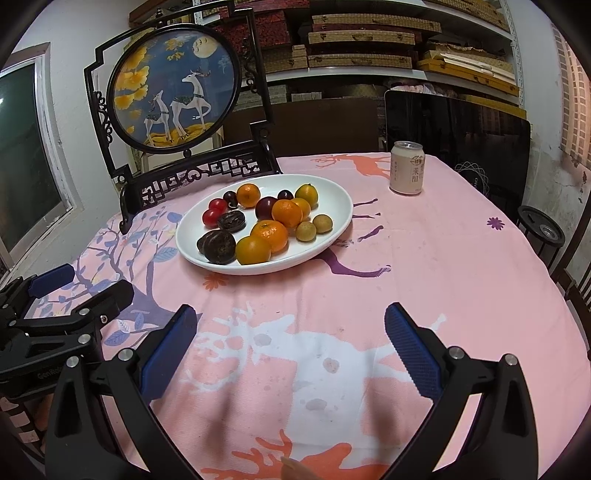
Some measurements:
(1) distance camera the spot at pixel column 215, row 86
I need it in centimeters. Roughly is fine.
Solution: Estimated at 38cm.
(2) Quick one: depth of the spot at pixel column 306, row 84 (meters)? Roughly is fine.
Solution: I'd say 1.00m.
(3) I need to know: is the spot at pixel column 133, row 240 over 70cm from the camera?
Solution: No
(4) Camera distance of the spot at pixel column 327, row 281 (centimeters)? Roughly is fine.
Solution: Around 24cm.
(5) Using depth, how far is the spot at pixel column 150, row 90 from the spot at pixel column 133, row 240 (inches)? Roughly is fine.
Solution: About 13in apart.
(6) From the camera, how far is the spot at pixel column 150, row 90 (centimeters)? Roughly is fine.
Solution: The camera is 33cm from the spot at pixel column 150, row 90.
